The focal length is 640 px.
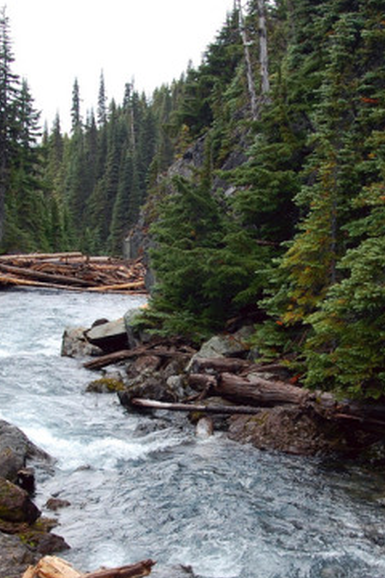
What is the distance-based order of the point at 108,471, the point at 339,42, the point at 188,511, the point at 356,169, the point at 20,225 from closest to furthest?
the point at 188,511
the point at 108,471
the point at 356,169
the point at 339,42
the point at 20,225

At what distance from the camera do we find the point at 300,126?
24619 millimetres

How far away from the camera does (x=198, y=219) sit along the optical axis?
23.5 meters

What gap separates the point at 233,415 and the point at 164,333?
659cm

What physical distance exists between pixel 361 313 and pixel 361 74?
12.3 meters

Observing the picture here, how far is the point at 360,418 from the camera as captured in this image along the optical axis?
14.5 metres

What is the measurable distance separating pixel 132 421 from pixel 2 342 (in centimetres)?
1027

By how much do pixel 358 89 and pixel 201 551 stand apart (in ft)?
51.9

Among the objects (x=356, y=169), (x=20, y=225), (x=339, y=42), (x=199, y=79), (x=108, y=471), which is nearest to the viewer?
(x=108, y=471)

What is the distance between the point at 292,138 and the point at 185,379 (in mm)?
8848

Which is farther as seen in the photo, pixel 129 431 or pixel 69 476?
pixel 129 431

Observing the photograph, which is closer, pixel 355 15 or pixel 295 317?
pixel 295 317

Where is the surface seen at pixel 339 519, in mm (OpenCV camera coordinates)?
(2716, 4257, 11395)

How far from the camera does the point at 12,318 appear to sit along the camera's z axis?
3141 centimetres

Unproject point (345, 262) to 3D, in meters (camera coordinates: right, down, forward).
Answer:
(3.28, -0.53, 13.86)

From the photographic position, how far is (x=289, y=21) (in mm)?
36994

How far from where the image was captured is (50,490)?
41.8 feet

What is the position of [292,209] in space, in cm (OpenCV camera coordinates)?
(346, -267, 2257)

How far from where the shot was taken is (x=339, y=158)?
17.2 m

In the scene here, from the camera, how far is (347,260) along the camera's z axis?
550 inches

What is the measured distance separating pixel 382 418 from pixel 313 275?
175 inches

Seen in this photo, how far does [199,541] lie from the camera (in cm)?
1050

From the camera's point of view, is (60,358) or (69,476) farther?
(60,358)
